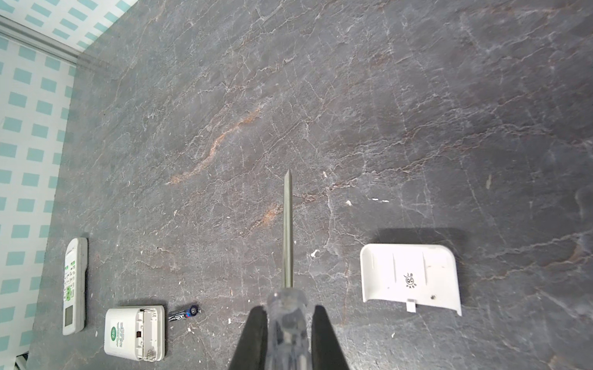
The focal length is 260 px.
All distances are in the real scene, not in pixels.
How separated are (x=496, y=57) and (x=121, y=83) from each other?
21.91 inches

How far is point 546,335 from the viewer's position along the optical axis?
13.4 cm

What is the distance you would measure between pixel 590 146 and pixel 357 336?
165 mm

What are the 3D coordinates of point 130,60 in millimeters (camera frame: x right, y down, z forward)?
(-304, -213, 463)

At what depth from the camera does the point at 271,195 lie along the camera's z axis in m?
0.241

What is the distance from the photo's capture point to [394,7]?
0.197 metres

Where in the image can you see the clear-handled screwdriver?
(288, 228)

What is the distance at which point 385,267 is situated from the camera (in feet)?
0.559

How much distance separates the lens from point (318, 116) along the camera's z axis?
22.4 centimetres

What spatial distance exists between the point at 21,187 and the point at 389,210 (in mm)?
872

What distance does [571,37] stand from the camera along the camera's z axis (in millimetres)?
141

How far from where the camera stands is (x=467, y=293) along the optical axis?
15.4 cm

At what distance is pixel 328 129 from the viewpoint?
21.7cm

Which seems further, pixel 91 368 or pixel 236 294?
pixel 91 368

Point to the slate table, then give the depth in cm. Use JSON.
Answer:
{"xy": [368, 75], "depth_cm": 20.3}

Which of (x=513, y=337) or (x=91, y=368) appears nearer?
(x=513, y=337)

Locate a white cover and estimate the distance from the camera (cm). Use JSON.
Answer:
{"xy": [410, 277], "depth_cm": 16.2}

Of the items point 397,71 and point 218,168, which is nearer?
point 397,71

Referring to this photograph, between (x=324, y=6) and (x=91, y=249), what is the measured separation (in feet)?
1.690

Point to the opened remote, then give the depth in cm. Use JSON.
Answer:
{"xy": [135, 331], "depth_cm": 30.9}

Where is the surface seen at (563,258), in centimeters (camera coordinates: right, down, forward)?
(13.3, 3.4, 13.4)
